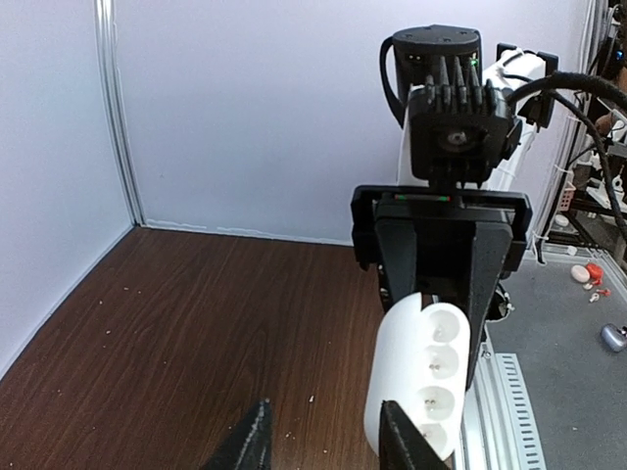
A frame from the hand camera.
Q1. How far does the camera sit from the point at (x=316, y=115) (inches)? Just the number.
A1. 24.0

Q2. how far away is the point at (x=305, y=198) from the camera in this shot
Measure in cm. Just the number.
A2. 70.8

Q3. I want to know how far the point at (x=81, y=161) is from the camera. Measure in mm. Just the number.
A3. 572

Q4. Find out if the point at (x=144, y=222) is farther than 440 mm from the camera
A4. Yes

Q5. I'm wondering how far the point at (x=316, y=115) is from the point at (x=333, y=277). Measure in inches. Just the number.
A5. 12.4

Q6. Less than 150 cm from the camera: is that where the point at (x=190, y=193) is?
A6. Yes

